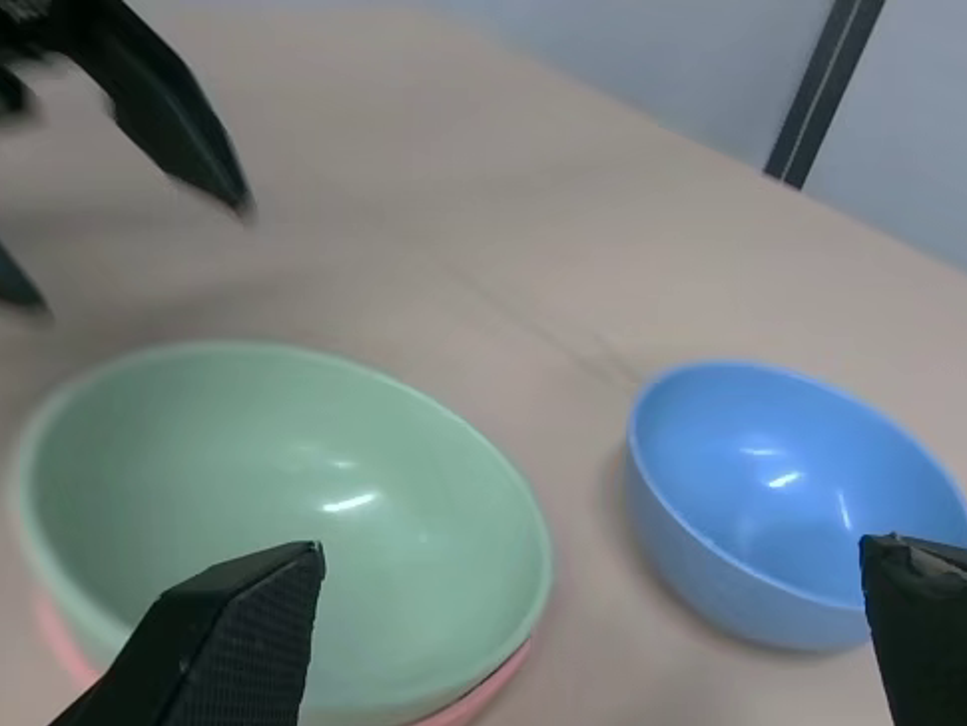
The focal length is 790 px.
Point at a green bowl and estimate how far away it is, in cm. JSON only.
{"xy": [413, 527], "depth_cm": 26.3}
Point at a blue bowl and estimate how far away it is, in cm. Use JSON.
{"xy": [762, 469], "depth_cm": 33.5}
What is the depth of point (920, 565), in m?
0.088
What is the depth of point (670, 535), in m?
0.252
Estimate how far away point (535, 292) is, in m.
0.445
